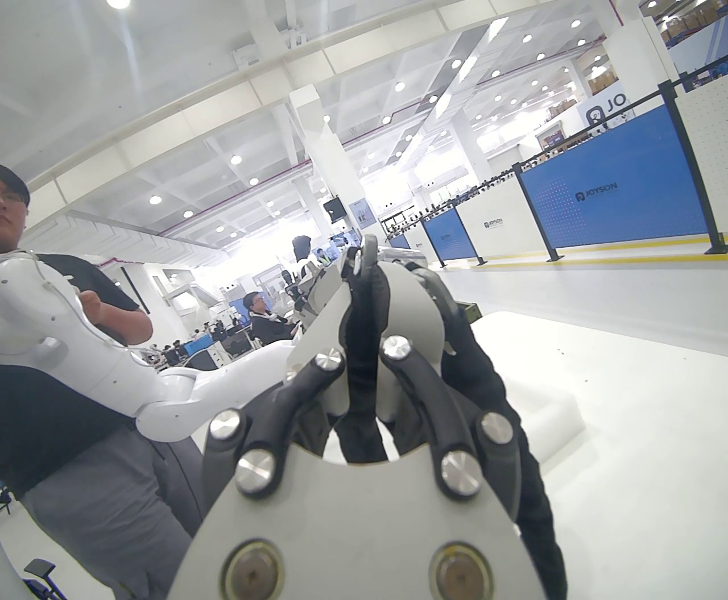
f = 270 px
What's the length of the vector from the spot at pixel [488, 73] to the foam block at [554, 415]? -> about 10.19 m
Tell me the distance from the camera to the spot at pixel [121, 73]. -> about 4.19 m
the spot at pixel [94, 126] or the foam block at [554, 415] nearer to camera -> the foam block at [554, 415]
